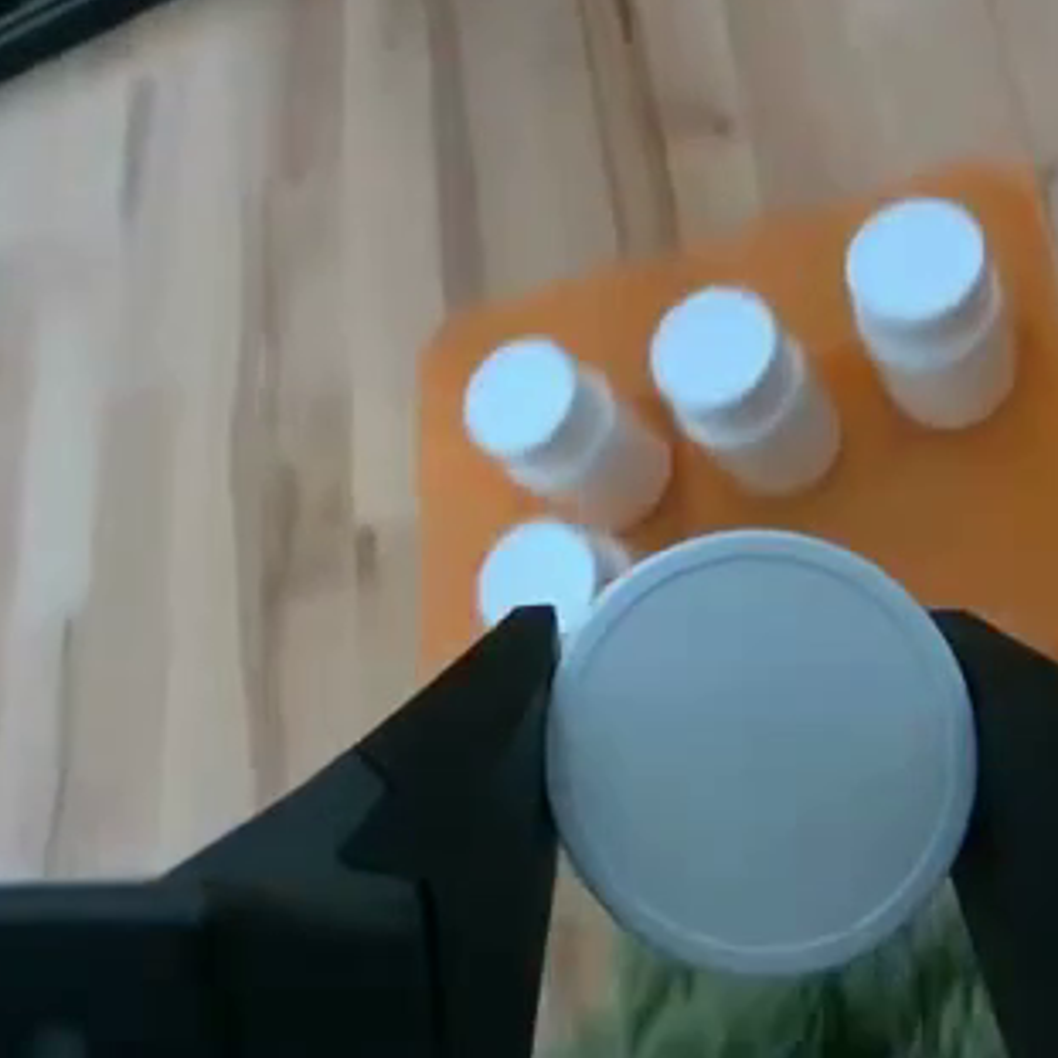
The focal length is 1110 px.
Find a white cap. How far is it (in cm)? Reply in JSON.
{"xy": [763, 756], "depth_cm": 9.0}
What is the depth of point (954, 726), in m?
0.089
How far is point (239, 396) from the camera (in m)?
0.466
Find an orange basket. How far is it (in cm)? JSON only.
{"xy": [967, 508], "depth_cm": 33.6}
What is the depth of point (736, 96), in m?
0.418
